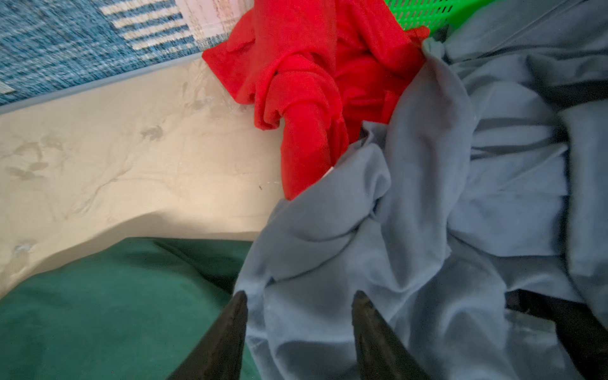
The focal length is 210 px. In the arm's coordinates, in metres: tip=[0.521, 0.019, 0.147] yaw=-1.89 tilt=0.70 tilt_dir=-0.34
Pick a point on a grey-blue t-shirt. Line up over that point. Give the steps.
Grey-blue t-shirt: at (461, 197)
Spot straight below the gripper: (297, 299)
Offset right in the picture ~ 0.116 m
Offset up in the picture ~ 0.055 m
Picture right, in the arm's axes = (cos(yaw), sin(yaw)) = (cos(-1.89), sin(-1.89)) = (-0.314, -0.949)
Picture up, in the arm's axes = (-sin(yaw), cos(yaw)) = (0.949, -0.314)
Move = offset right * picture right + offset up * picture up = 0.116 * (-0.314, -0.949) + 0.055 * (0.949, -0.314) = (0.016, -0.127) m
New position = tip + move = (0.521, 0.019) + (0.016, -0.127) = (0.537, -0.108) m
Length of the move = sqrt(0.016**2 + (-0.127)**2) = 0.128 m
Lined up already (within 0.02 m)? 0.128 >= 0.02, so no
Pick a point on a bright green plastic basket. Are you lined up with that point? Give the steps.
Bright green plastic basket: at (427, 13)
Spot straight below the gripper: (297, 299)
Offset right in the picture ~ 0.142 m
Offset up in the picture ~ 0.252 m
Picture right, in the arm's axes = (cos(yaw), sin(yaw)) = (cos(-1.89), sin(-1.89)) = (-0.314, -0.949)
Picture up, in the arm's axes = (-sin(yaw), cos(yaw)) = (0.949, -0.314)
Move = offset right * picture right + offset up * picture up = 0.142 * (-0.314, -0.949) + 0.252 * (0.949, -0.314) = (0.195, -0.214) m
New position = tip + move = (0.521, 0.019) + (0.195, -0.214) = (0.716, -0.195) m
Length of the move = sqrt(0.195**2 + (-0.214)**2) = 0.290 m
Lined up (within 0.02 m)? 0.290 >= 0.02, so no
